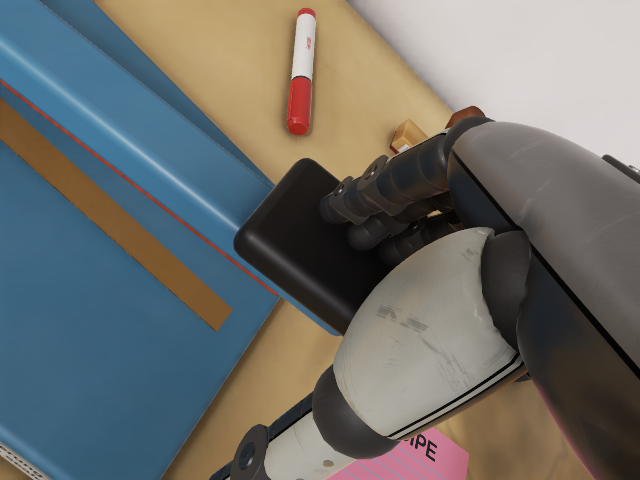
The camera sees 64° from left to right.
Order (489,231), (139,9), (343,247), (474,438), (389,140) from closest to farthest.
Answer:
(489,231), (343,247), (139,9), (474,438), (389,140)

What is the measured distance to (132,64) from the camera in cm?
29.7

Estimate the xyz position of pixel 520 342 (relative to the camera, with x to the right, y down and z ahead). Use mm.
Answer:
(27, 14, 69)

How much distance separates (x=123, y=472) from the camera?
21.4 cm

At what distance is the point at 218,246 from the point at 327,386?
119 mm

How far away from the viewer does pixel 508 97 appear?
0.560m

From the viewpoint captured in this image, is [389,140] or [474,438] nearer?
[474,438]

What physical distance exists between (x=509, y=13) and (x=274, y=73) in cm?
25.0

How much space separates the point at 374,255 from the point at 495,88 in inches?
16.99

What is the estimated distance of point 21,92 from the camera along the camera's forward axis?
0.194 metres

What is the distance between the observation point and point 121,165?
0.197m

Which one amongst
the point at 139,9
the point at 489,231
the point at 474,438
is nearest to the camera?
the point at 489,231

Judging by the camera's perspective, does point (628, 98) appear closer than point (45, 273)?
No

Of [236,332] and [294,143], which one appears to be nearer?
[236,332]

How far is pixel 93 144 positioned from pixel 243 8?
279mm

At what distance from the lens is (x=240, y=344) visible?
0.270 metres

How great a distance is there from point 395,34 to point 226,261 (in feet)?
1.234

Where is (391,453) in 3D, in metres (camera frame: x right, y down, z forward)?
(0.047, 0.141, 0.340)

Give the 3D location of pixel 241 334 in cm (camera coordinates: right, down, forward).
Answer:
(-4.2, 5.0, 27.3)

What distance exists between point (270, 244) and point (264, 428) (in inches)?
3.04

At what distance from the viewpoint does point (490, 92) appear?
56.3 cm

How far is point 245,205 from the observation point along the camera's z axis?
201 mm

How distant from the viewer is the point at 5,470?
214 millimetres
